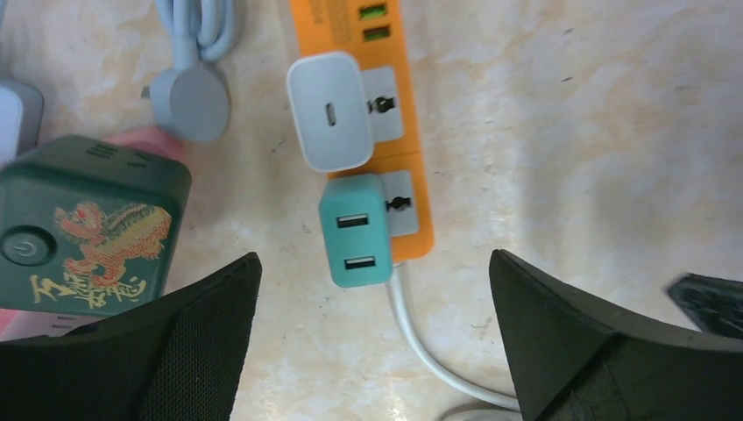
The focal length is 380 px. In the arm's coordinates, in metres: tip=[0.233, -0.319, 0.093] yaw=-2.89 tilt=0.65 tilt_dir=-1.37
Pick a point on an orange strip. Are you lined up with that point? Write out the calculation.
Orange strip: pixel (420, 158)
Where the gripper would land if lowered straight down: (377, 256)
Gap right in the picture ≈ 0.023 m
Gap up in the picture ≈ 0.036 m
Picture right, in the arm's axes = (cos(yaw), sin(yaw)) = (cos(-2.89), sin(-2.89)) = (-0.969, -0.249)
Picture up, in the arm's axes = (-sin(yaw), cos(yaw)) = (0.249, -0.969)
Move = gap right × picture right + gap up × picture up = 0.023 × (-0.969, -0.249) + 0.036 × (0.249, -0.969) = (-0.013, -0.041) m
New position = tip + move = (0.233, -0.319) + (-0.013, -0.041) = (0.220, -0.360) m
Length of the move = √((-0.013)² + (-0.041)²) = 0.043 m
Lined up (within 0.02 m)? 0.043 ≥ 0.02, so no
